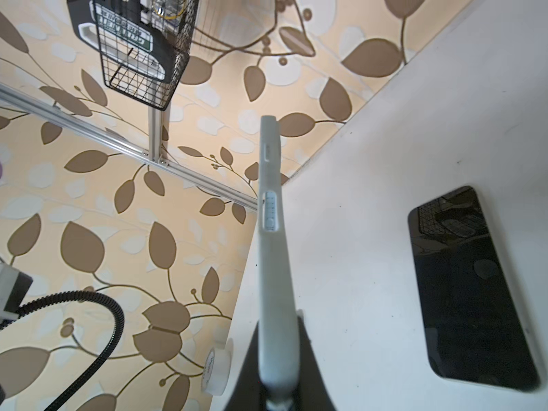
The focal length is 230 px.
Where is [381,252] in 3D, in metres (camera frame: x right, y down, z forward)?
(0.135, 0.055, 0.288)

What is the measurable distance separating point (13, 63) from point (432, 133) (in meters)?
1.006

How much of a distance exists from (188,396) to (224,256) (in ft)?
1.274

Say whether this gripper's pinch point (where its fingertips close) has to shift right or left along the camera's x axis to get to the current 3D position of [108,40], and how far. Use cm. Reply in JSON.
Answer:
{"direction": "left", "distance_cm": 23.2}

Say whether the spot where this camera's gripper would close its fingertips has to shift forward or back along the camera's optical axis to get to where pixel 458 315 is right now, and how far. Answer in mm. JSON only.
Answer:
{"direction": "forward", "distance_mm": 90}

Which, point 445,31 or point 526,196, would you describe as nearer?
point 526,196

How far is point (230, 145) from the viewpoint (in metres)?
0.706

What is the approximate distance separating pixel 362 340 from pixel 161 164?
0.824m

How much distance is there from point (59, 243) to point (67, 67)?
44.6cm

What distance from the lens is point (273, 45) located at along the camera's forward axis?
43.6cm

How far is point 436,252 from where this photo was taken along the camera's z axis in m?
0.217

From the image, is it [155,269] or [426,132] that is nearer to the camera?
[426,132]

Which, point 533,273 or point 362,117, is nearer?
point 533,273

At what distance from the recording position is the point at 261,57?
1.506ft

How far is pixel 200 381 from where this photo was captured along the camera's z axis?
70.8 cm

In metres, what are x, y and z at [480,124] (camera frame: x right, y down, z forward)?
(0.212, -0.078, 0.230)

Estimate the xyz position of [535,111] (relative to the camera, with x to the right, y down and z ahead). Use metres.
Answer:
(0.224, -0.076, 0.190)

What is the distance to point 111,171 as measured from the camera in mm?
791

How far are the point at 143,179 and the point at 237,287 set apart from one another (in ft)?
1.621

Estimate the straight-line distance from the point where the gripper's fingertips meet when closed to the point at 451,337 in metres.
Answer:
0.176

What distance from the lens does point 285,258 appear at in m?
0.082

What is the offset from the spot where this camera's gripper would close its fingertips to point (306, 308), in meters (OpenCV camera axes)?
(0.054, 0.114, 0.297)

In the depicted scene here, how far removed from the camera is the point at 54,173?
0.720 m

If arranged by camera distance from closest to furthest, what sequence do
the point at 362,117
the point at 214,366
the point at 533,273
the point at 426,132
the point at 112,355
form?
the point at 533,273 → the point at 426,132 → the point at 362,117 → the point at 214,366 → the point at 112,355

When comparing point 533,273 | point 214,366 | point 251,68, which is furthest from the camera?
point 214,366

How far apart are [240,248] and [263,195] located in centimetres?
82.0

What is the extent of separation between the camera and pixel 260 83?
1.669 ft
